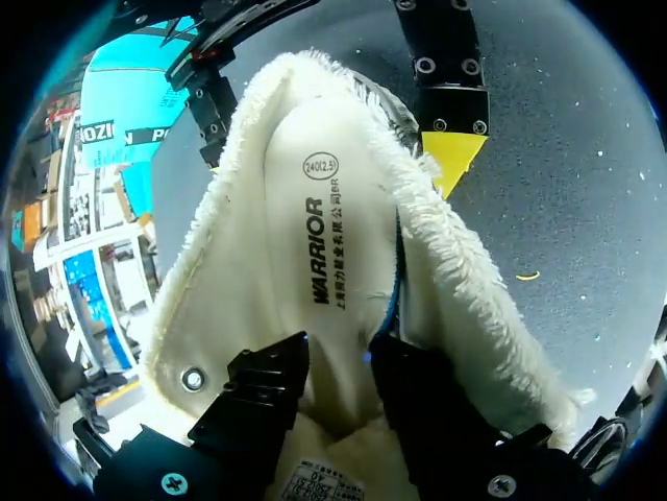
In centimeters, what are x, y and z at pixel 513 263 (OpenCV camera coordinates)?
(7.8, 0.3, 7.7)

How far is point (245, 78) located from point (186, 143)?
12.6 centimetres

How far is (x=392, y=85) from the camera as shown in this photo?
0.083 metres

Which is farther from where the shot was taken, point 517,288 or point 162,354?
point 517,288

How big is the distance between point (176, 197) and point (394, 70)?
0.286 m

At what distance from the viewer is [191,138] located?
0.182 metres

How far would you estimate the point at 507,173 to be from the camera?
0.070 m

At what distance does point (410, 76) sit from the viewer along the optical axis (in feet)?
0.254

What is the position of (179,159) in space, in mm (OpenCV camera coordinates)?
(-204, -124, 205)

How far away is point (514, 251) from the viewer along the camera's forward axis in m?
0.076

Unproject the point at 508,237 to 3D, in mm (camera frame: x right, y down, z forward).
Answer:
(74, -8, 76)

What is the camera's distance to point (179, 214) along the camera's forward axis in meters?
0.228

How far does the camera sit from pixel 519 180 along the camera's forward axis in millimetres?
67

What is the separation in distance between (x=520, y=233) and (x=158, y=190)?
1.460 ft

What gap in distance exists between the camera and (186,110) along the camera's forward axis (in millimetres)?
182

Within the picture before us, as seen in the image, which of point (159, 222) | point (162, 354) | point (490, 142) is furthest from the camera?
point (159, 222)

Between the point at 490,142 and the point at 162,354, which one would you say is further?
the point at 490,142

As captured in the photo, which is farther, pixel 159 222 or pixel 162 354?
pixel 159 222

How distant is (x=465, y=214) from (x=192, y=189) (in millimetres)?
252

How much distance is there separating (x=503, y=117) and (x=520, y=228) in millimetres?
51

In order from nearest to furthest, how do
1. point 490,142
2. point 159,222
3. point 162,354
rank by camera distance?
point 162,354 < point 490,142 < point 159,222

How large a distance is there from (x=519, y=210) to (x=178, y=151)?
0.339 meters

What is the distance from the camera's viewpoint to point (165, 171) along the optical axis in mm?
240
